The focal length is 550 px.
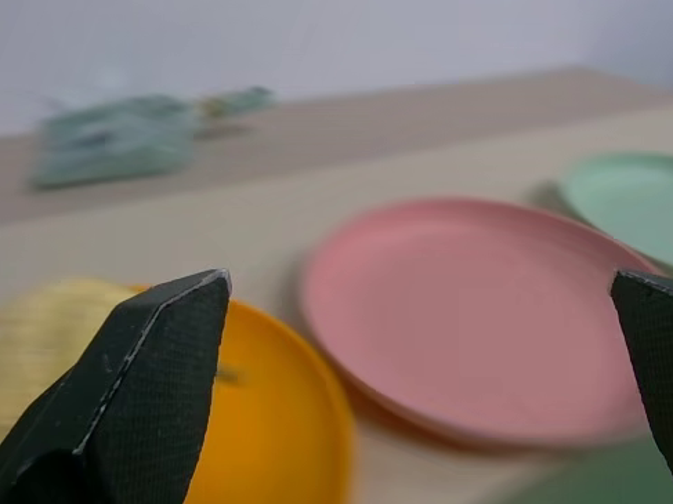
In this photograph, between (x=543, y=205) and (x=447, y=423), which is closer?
(x=447, y=423)

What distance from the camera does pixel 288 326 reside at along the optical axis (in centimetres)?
27.7

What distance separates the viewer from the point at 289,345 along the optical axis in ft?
0.812

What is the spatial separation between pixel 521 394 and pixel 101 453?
210mm

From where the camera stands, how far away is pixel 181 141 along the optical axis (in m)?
0.470

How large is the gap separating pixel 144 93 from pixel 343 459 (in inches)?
18.21

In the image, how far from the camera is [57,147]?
47.3 cm

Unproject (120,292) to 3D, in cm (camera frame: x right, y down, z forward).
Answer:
(-7.8, 1.5, 20.4)

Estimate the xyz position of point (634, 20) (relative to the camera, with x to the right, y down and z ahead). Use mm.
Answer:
(470, -367, 818)

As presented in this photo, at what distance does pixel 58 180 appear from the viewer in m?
0.423

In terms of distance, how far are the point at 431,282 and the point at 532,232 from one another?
83 mm

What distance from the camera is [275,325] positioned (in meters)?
0.255

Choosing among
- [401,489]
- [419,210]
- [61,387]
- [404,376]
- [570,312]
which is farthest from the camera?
[419,210]

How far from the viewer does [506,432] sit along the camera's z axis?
8.34 inches

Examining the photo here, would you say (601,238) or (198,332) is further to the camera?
(601,238)

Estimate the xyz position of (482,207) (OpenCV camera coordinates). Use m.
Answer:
(0.096, -0.029, 0.351)

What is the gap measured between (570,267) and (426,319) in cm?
10.4

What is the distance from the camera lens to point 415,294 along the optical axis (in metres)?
0.299

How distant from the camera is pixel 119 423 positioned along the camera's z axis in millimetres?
64

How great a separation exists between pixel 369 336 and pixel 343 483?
9.2 centimetres

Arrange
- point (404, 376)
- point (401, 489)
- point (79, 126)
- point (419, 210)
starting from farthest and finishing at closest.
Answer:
point (79, 126) > point (419, 210) > point (404, 376) > point (401, 489)

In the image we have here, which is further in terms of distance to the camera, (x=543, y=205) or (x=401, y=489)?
(x=543, y=205)

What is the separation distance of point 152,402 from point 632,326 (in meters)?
0.078
